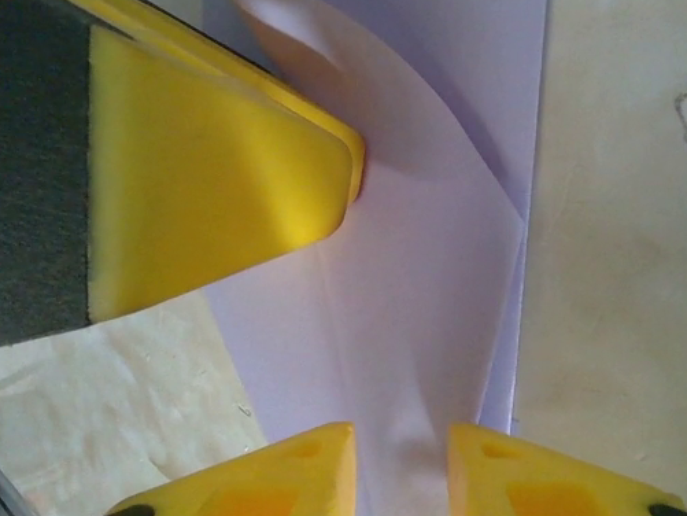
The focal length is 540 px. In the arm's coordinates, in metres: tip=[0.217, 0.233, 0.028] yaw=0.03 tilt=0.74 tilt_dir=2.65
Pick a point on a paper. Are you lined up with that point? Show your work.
Paper: pixel (373, 328)
Going straight down, the gripper lands at: (460, 414)
Offset right in the picture ≈ -0.022 m
Offset up in the picture ≈ 0.015 m
Picture right, in the arm's axes = (cos(yaw), sin(yaw)) = (cos(0.03), sin(0.03)) = (1.000, 0.030)
Picture up, in the arm's axes = (-sin(yaw), cos(yaw)) = (-0.030, 1.000)
Move = offset right × picture right + offset up × picture up = -0.022 × (1.000, 0.030) + 0.015 × (-0.030, 1.000) = (-0.022, 0.014) m
Target = tip + move = (0.217, 0.233) + (-0.022, 0.014) = (0.195, 0.247) m
Length of the move = √((-0.022)² + 0.014²) = 0.026 m
Lined up (within 0.02 m)? 0.026 ≥ 0.02, so no
